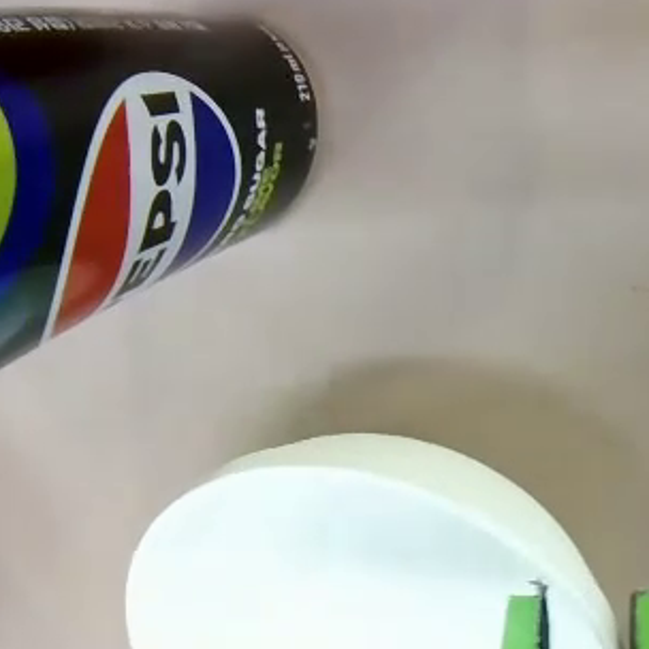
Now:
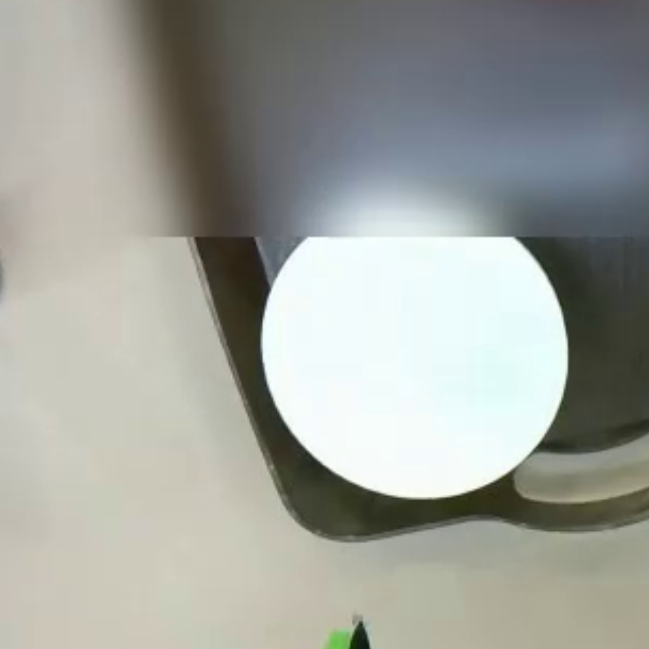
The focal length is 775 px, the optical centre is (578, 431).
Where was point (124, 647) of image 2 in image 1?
out of view
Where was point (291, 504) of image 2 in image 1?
out of view
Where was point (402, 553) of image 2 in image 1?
out of view
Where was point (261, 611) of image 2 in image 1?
out of view
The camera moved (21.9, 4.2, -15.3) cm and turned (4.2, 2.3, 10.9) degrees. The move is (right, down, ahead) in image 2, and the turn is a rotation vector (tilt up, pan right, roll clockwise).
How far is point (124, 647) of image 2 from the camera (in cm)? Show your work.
Same point in image 1: out of view, so can't triangulate
Depth: about 39.0 cm
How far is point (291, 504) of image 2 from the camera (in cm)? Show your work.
Same point in image 1: out of view, so can't triangulate
Depth: about 32.6 cm
